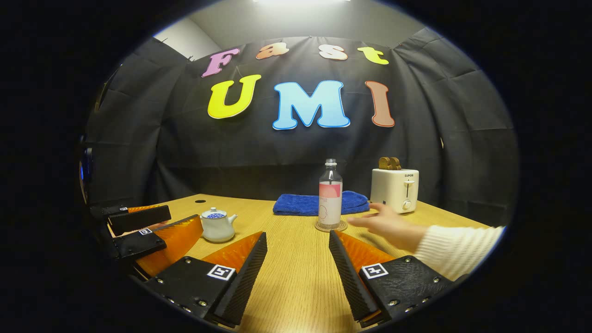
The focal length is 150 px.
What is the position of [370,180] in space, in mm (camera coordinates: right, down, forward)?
(356, 54, 638)

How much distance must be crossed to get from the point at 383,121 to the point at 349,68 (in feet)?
1.431

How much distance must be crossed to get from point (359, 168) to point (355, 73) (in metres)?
0.656

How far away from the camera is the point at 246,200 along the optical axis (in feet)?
2.112

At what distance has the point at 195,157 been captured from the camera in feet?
2.140

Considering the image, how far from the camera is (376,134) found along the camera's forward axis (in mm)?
639

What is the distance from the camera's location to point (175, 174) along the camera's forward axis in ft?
1.939

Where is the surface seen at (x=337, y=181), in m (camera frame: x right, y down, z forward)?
(0.101, 0.033, 0.348)

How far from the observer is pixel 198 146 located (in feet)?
2.149

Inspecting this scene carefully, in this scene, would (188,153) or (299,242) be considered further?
(188,153)

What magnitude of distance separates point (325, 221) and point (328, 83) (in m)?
0.750

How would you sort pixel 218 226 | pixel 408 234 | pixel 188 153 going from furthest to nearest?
1. pixel 188 153
2. pixel 218 226
3. pixel 408 234

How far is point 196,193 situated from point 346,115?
0.911 m

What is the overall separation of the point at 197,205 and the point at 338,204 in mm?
560

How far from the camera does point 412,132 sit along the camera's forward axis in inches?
24.88

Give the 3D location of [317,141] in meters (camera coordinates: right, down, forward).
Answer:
(0.096, -0.147, 0.644)

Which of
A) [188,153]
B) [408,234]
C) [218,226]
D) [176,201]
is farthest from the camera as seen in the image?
[188,153]

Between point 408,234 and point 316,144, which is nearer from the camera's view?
point 408,234

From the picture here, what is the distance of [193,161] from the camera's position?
2.123 ft

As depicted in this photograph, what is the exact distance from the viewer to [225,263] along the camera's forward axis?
0.246 ft

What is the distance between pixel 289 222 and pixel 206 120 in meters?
0.734

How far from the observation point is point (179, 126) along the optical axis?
0.605 m
